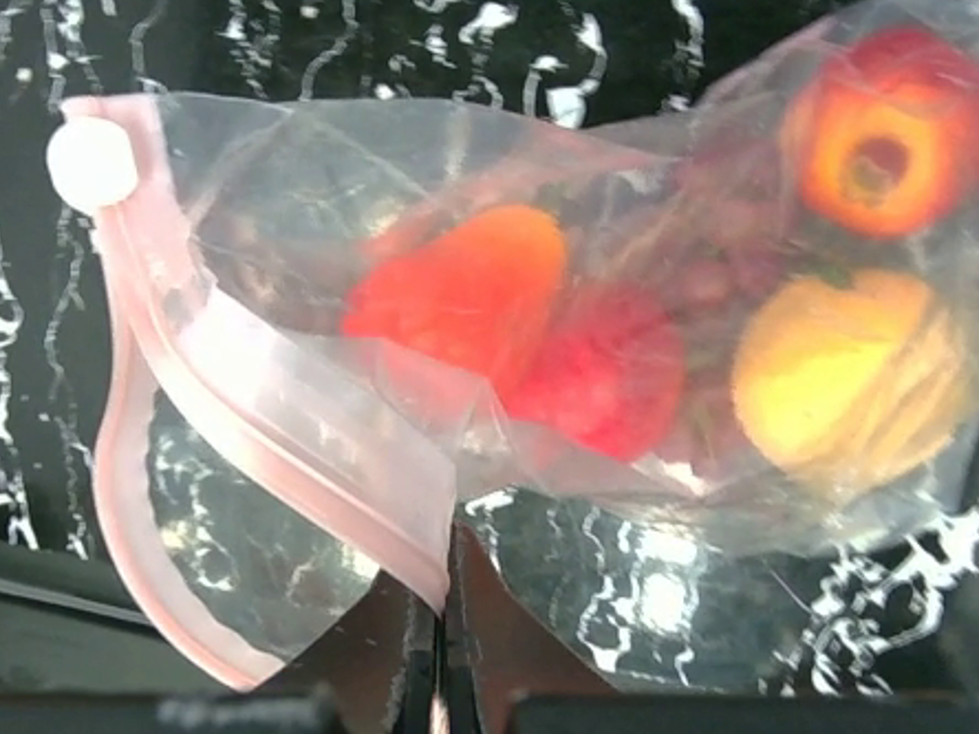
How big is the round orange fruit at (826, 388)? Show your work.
Physical size ≈ 9.1 cm
Edges: (745, 433), (950, 321)
Apparent size = √((950 − 745)² + (433 − 321)²) = 234 px
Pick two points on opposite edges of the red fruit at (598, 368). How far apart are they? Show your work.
Physical size ≈ 6.2 cm
Edges: (550, 335), (671, 419)
Apparent size = √((671 − 550)² + (419 − 335)²) = 147 px
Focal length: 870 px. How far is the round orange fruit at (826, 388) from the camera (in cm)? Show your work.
Depth = focal length × physical size / apparent size = 870 × 9.1 / 234 = 33.8 cm
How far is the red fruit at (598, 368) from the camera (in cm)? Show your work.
Depth = focal length × physical size / apparent size = 870 × 6.2 / 147 = 36.7 cm
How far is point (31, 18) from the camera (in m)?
0.413
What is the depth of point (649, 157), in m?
0.354
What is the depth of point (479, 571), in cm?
11.9
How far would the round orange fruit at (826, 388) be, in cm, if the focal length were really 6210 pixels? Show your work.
Depth = focal length × physical size / apparent size = 6210 × 9.1 / 234 = 241.5 cm
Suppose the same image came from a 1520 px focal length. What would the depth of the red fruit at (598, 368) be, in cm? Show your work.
Depth = focal length × physical size / apparent size = 1520 × 6.2 / 147 = 64.1 cm
